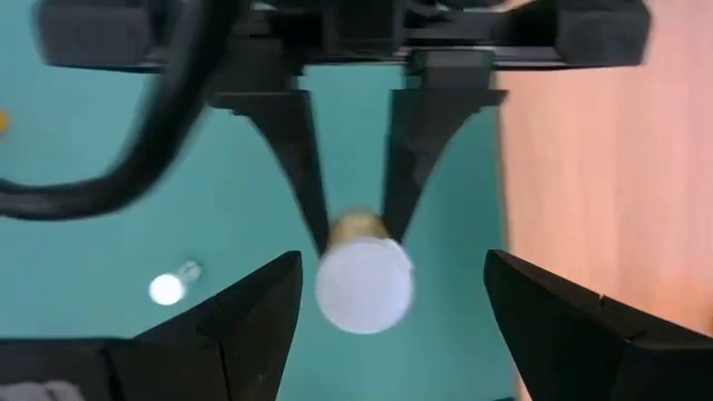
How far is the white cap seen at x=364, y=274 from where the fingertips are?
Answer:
Roughly 0.7 in.
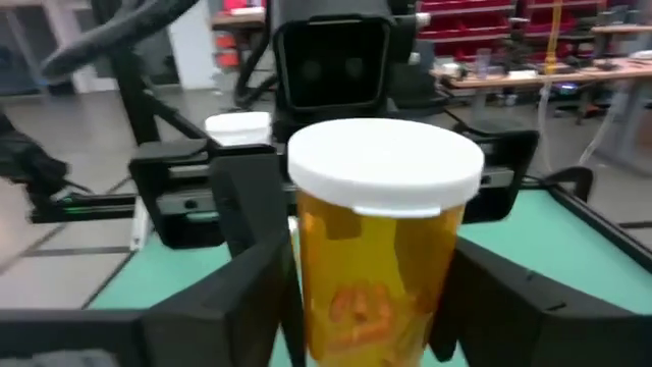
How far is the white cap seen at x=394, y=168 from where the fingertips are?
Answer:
Roughly 1.7 in.
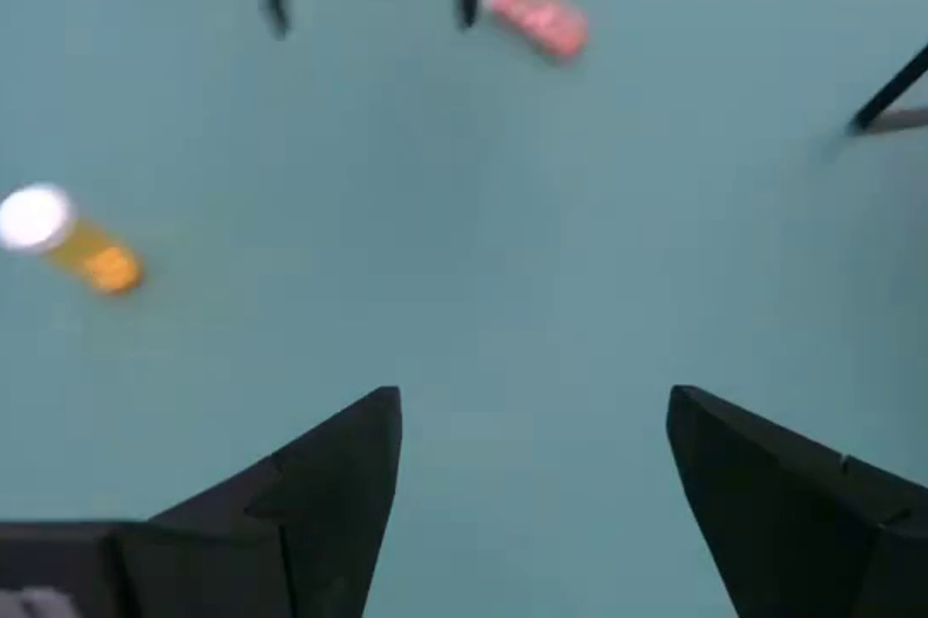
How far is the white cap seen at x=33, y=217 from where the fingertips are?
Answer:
Roughly 8.7 in.
